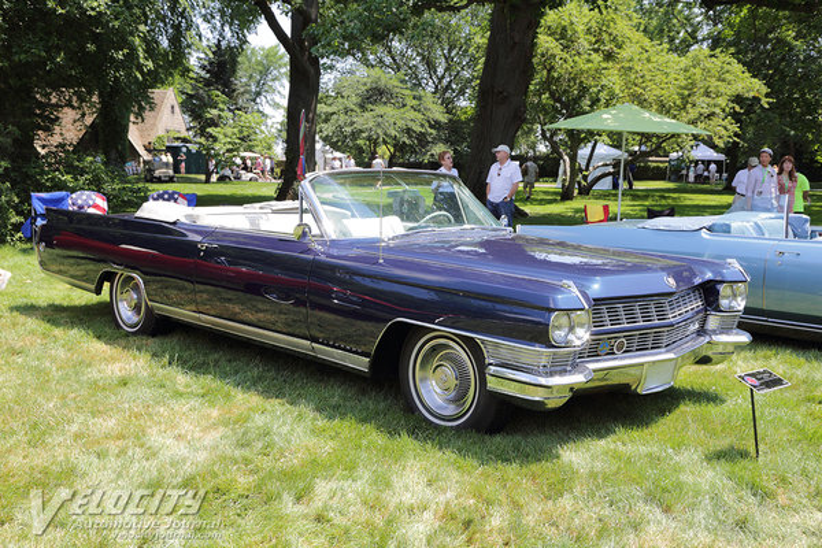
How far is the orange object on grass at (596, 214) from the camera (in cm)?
922.7
